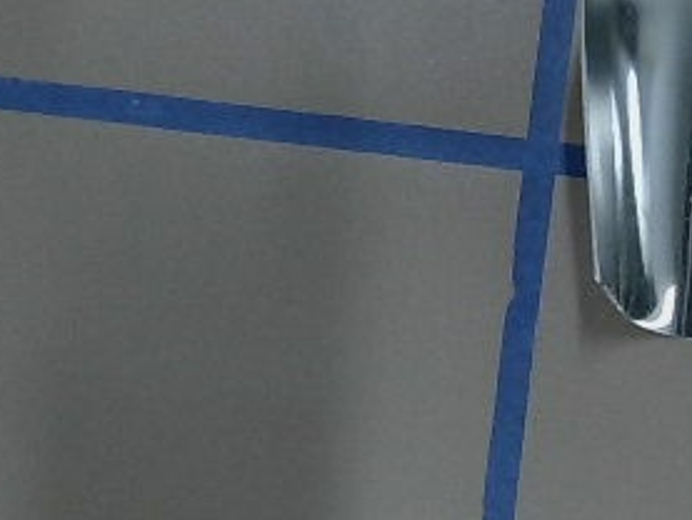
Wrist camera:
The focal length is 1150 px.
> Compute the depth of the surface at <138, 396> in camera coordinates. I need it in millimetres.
Around 355mm
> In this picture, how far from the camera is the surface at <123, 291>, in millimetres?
Around 357mm
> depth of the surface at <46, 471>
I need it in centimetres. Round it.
Around 36cm
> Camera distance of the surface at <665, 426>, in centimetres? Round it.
Around 34cm
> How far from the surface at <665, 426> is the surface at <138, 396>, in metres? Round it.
Around 0.16m
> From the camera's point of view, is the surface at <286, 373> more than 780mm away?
No
